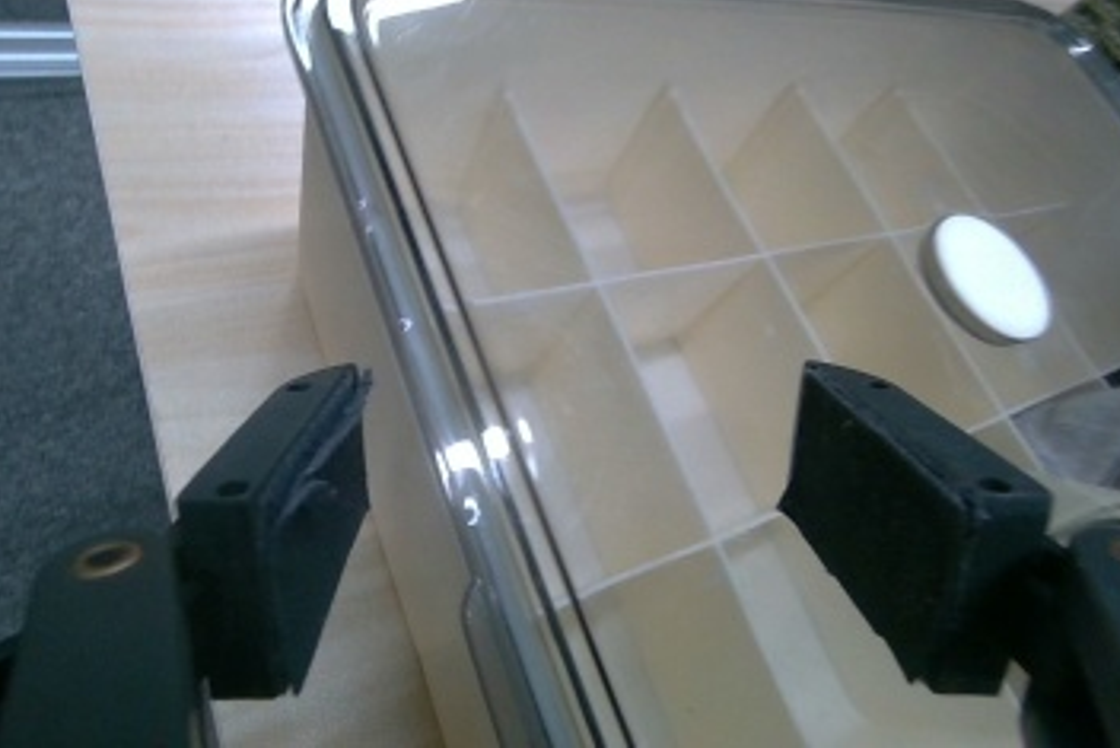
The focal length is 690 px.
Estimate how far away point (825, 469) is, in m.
0.093
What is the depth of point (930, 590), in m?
0.072
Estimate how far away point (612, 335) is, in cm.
16.1
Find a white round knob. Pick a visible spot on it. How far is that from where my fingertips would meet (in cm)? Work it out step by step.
Where the fingertips would meet: pixel (572, 411), depth ≈ 11.4 cm
White round knob: pixel (987, 278), depth ≈ 16.4 cm
Ahead = object depth - fingertip depth = 16.4 - 11.4 = 5.0 cm
Right of the fingertips ≈ 10.4 cm
Down from the fingertips ≈ -2.8 cm
Total distance = sqrt(ahead^2 + right^2 + down^2) = sqrt(5.0^2 + 10.4^2 + (-2.8)^2) = 11.9 cm
